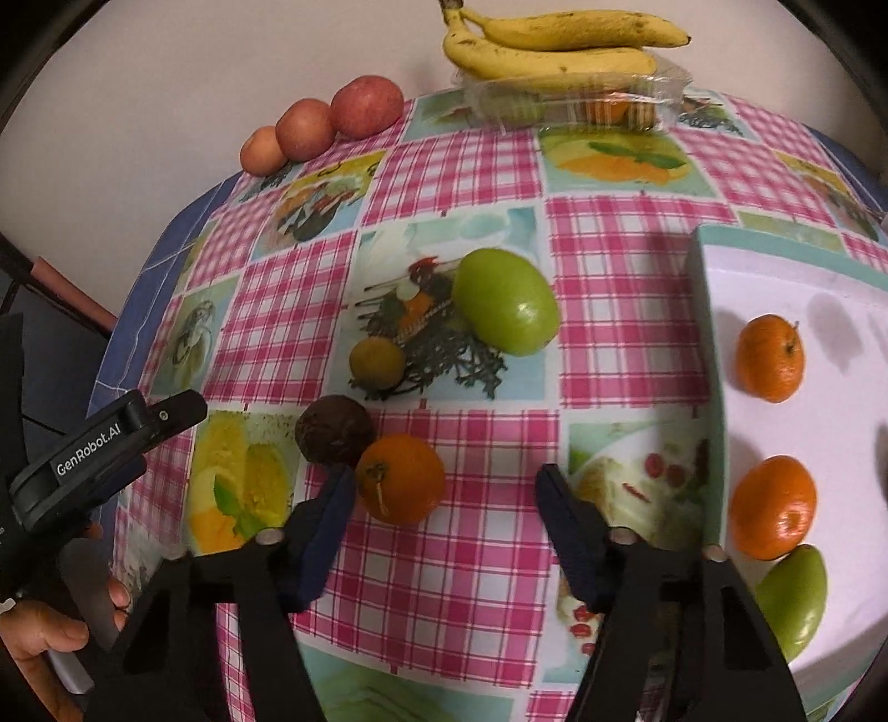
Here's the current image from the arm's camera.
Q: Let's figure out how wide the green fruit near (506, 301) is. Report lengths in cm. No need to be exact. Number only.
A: 4
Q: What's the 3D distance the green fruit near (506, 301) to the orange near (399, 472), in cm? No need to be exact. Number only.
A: 7
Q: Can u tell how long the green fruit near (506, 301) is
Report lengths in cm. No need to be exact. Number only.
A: 5
